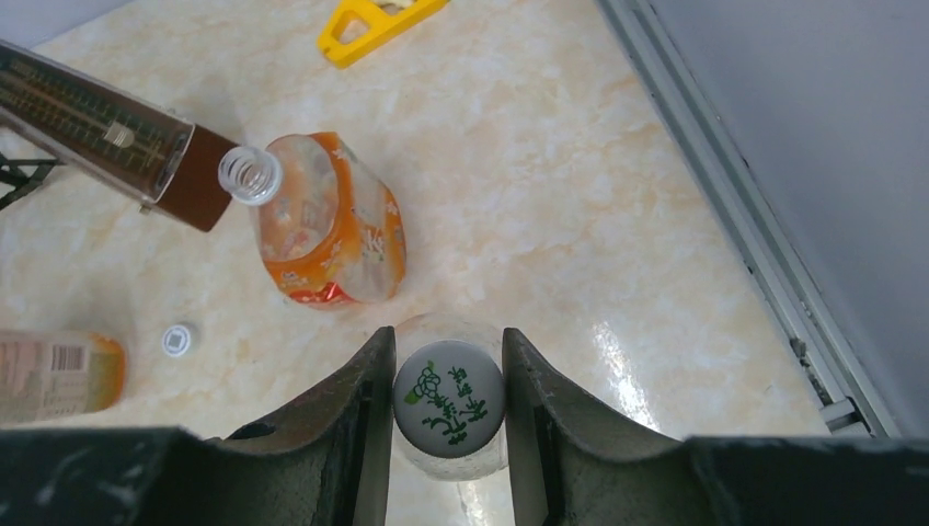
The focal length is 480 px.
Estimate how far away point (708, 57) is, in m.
0.414
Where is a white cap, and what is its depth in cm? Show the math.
Position in the image: (449, 395)
Edge pixels: (449, 340), (449, 457)
Size in the image = 457 − 340 = 117 px
Actual size ≈ 2.8 cm
Depth = focal length × actual size ÷ size in the image = 480 × 2.8 ÷ 117 = 11.5 cm
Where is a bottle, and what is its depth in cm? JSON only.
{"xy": [327, 224], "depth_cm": 28.5}
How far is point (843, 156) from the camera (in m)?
0.317
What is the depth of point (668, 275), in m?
0.392
